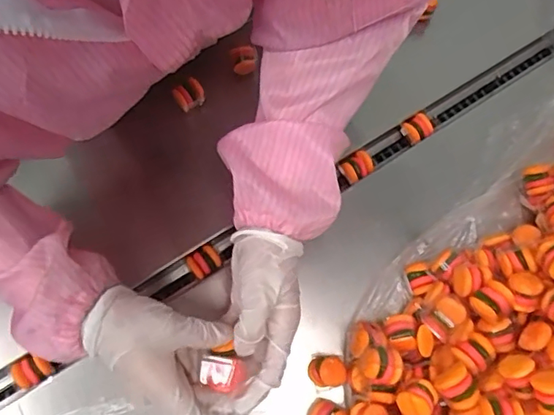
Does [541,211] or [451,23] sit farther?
[451,23]

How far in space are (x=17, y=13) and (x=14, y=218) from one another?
0.683 ft

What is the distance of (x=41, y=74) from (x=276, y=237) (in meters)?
0.192

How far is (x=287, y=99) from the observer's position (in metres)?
0.393

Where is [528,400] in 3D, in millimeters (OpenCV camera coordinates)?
(205, 157, 410)

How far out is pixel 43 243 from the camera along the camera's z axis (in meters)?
0.364

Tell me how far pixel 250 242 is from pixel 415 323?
195 mm

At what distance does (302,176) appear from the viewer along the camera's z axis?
15.30 inches

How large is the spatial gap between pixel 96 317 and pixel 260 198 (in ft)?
0.469

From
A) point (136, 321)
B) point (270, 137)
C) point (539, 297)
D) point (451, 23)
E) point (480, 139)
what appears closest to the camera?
point (136, 321)

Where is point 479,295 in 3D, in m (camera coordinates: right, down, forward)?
(0.185, 0.080, 0.457)

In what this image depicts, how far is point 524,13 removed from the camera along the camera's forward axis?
71.0 centimetres

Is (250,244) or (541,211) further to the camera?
(541,211)

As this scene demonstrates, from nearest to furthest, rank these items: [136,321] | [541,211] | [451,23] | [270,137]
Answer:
[136,321], [270,137], [541,211], [451,23]

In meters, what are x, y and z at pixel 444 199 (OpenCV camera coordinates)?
(0.189, -0.009, 0.567)

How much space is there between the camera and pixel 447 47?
84.1 cm

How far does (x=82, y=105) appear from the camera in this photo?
0.358 m

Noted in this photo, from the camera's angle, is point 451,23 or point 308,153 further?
point 451,23

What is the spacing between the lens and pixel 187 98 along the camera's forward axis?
59.0 cm

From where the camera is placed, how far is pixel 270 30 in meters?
0.389

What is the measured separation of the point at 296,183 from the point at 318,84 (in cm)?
7.8

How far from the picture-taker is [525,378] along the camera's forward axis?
40.8 centimetres

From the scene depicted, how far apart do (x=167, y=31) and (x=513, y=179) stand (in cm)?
42.0
